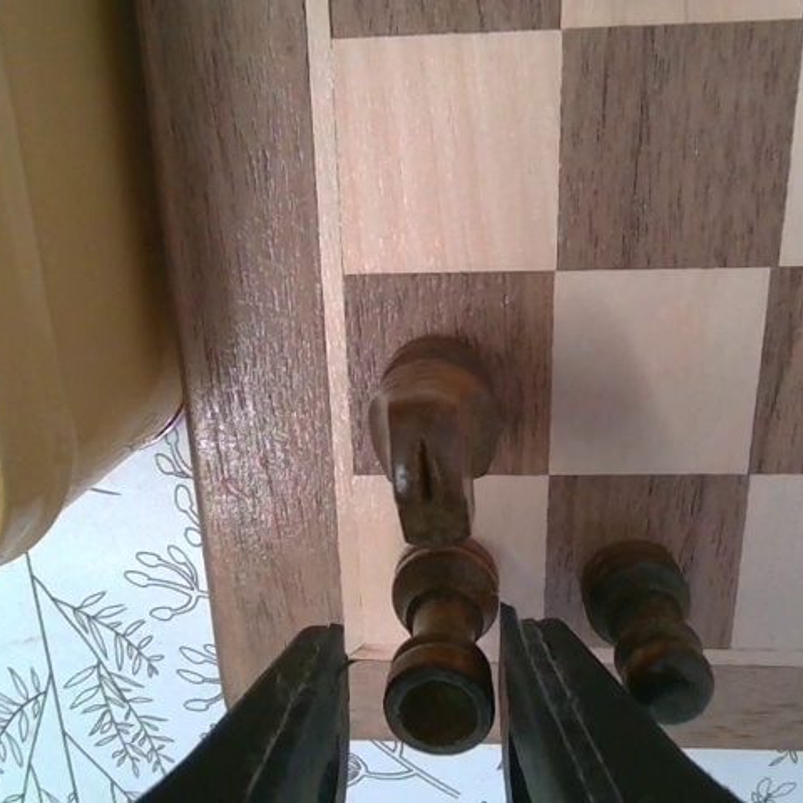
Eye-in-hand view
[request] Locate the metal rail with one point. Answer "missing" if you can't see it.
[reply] missing
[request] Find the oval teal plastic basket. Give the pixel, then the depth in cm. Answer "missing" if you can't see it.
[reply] missing
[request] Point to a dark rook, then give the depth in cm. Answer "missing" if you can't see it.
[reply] (439, 646), 9 cm
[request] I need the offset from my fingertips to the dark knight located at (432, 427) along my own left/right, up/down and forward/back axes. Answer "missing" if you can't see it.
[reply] To get to the dark knight located at (432, 427): 0 cm to the left, 4 cm up and 1 cm back.
